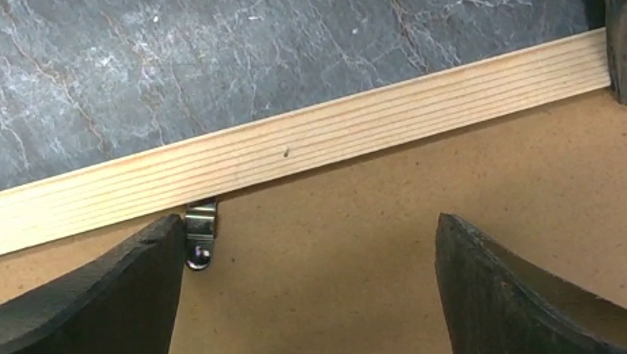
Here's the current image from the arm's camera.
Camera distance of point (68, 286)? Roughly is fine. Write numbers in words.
Four inches.
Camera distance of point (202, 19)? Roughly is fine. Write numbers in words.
Six inches.
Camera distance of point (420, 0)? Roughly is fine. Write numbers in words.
Seven inches.
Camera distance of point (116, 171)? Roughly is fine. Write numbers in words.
Six inches.
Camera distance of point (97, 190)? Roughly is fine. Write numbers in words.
Six inches.
